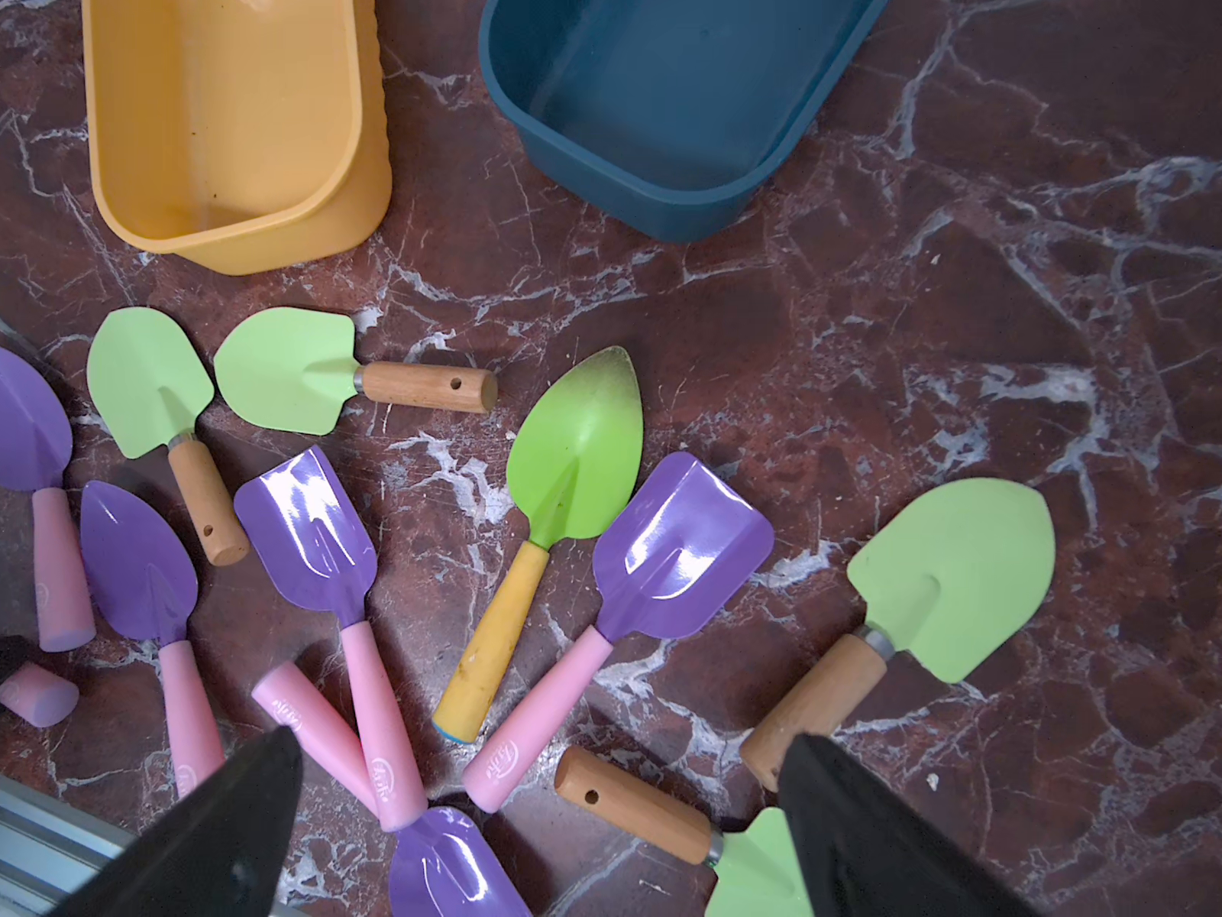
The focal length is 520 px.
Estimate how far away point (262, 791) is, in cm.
8.4
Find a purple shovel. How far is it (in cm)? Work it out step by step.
Position in the image: (678, 552)
Opposite edges: (468, 793), (731, 490)
Size in the image = sqrt((731 - 468)^2 + (793 - 490)^2) = 401 px
True size ≈ 19.9 cm
Depth = focal length * true size / size in the image = 520 * 19.9 / 401 = 25.8 cm
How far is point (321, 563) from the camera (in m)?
0.314
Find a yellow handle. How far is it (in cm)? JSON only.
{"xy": [464, 704], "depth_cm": 26.4}
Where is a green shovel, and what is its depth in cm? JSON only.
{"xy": [577, 447], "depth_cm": 29.6}
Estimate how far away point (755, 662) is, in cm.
27.8
